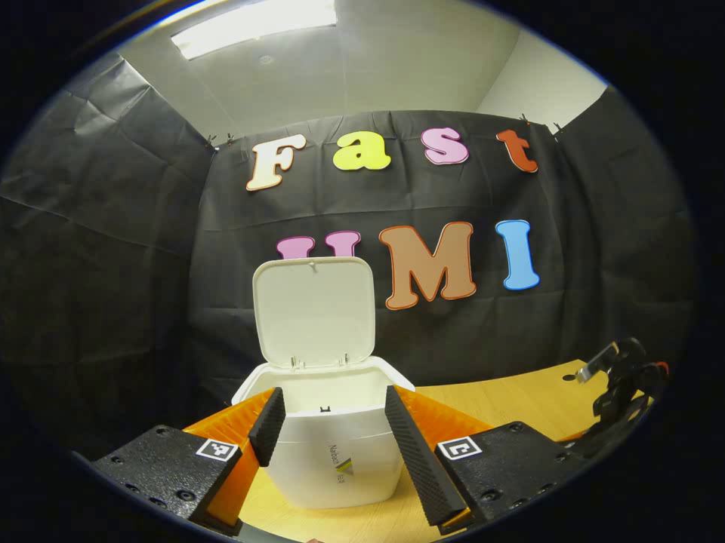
### How far is the surface at column 239, row 226 from me, looking through this camera?
81.6 cm

### What's the depth of the surface at column 159, row 409 in this frame?
44.0 cm

### From the camera's point of view, how much farther is the surface at column 426, row 328 than the surface at column 411, row 443?
68.3 cm

### Find the depth of the surface at column 161, row 185.
54.5 cm

### Estimate, in the real 3D scene, the distance from the surface at column 239, row 226 to the surface at column 159, row 409.
84.6 cm

